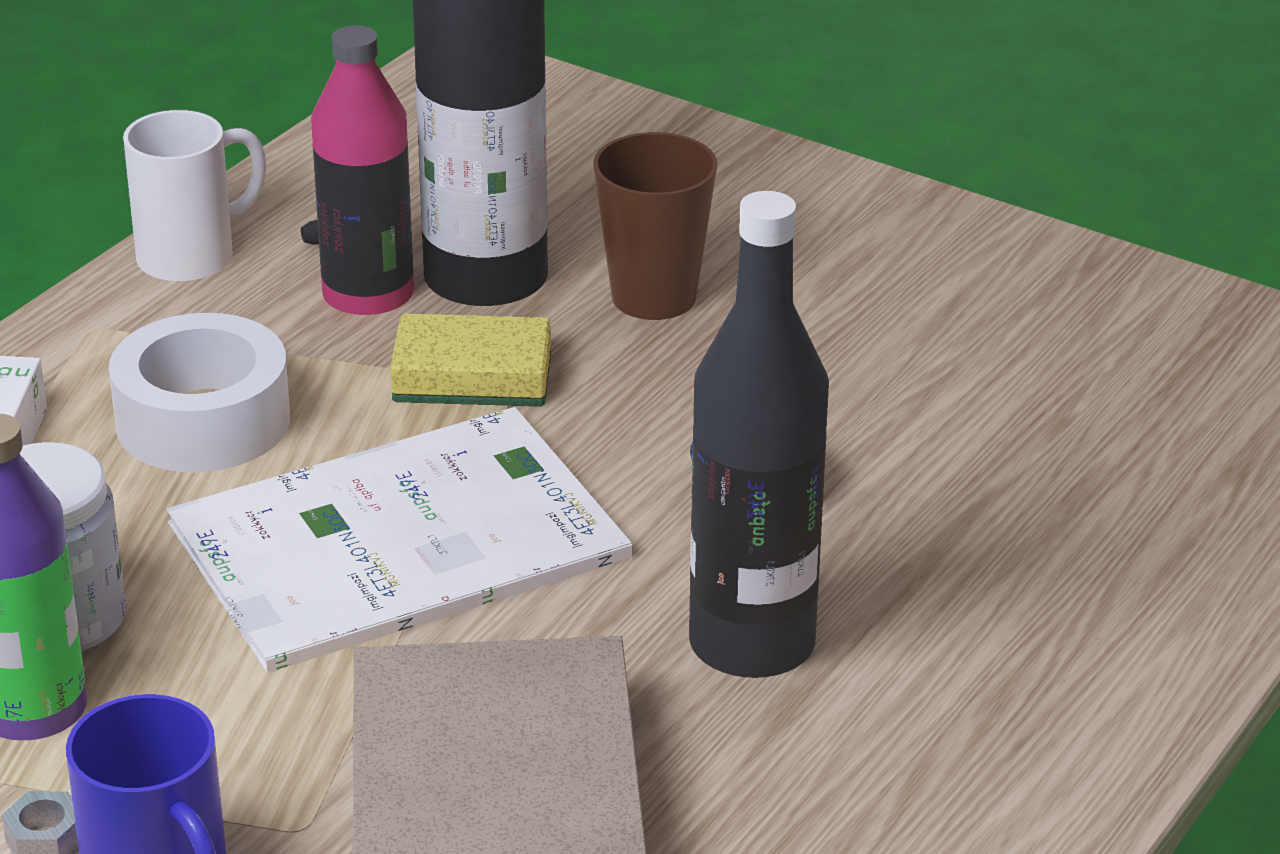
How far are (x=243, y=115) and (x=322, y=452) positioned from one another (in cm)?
165.2

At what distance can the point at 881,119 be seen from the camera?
354.4cm

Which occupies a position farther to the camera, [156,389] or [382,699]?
[156,389]

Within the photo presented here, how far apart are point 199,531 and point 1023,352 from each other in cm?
57.9

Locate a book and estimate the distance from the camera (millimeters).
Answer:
[395, 537], 1865 millimeters

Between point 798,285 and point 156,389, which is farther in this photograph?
point 798,285

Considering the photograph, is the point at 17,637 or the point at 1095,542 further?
the point at 1095,542

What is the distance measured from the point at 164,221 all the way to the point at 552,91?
0.385 metres

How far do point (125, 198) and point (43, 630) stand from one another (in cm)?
175.8

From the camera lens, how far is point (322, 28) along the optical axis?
372.0 cm

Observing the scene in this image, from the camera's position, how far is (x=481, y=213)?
2.057 meters

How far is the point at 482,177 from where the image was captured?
80.36 inches

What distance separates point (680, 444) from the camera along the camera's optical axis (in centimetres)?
196.8

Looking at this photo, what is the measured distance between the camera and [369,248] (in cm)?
206.0

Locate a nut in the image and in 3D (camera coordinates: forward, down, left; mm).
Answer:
(41, 816), at (1662, 215, 330)

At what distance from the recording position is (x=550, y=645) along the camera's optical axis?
68.12 inches

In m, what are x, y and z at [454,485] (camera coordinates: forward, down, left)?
(1.909, 0.037, 0.117)

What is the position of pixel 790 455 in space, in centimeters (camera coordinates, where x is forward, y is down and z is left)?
(168.7, 1.6, -8.4)

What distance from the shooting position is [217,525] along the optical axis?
1.874 meters
